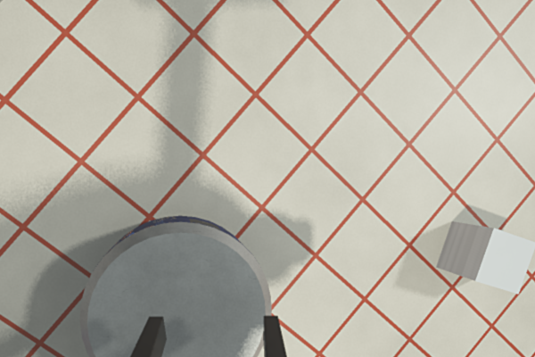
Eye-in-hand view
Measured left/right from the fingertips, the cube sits five inches to the right.
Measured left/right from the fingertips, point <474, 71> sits six inches to the right.
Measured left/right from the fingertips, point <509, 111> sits seven inches to the right.
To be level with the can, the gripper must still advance one inch.
